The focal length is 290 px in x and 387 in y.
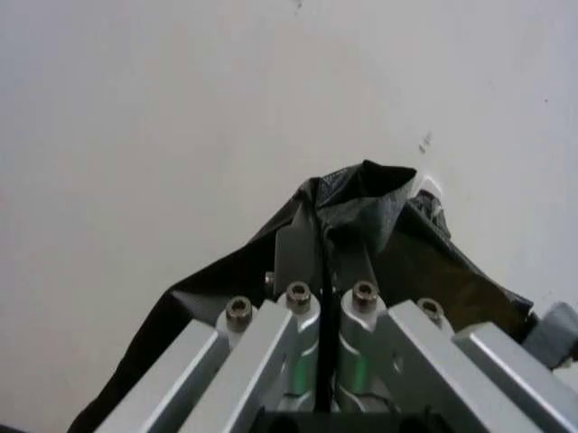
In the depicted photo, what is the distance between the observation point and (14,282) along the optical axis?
39.0 cm

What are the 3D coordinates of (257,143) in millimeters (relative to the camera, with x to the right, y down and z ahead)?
(-43, -83, 432)

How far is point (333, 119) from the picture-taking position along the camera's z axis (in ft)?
1.487

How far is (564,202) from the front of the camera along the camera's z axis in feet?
2.015

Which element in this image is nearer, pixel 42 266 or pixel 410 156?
pixel 42 266

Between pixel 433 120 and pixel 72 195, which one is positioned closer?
pixel 72 195

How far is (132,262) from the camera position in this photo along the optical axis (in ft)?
1.387

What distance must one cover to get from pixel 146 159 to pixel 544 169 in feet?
2.376

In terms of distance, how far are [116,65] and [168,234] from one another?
0.586 feet

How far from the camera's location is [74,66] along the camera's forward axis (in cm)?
35.7

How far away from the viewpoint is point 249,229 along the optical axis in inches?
17.99

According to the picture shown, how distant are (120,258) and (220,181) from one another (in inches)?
6.46

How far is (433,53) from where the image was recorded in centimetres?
46.9

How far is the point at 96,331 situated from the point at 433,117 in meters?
0.589

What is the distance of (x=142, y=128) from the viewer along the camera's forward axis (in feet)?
1.280

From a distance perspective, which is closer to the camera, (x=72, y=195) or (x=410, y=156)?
(x=72, y=195)

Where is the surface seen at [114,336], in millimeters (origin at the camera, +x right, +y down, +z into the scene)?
(-260, 132, 438)

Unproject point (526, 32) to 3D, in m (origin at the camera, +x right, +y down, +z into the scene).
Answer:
(0.411, -0.240, 0.501)

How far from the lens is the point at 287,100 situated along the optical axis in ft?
1.411

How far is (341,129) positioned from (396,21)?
5.71 inches

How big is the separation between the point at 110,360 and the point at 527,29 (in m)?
0.793
